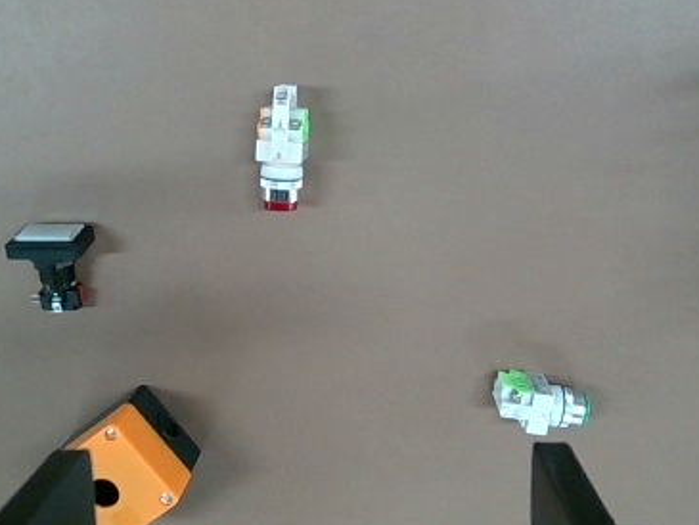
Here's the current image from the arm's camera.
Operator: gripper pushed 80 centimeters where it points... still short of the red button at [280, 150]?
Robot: No.
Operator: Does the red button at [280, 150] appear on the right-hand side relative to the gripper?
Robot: No.
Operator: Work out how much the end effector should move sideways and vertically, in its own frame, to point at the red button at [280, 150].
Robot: Left by 4.4 centimeters; up by 5.5 centimeters.
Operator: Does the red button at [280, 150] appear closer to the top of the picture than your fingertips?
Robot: Yes.
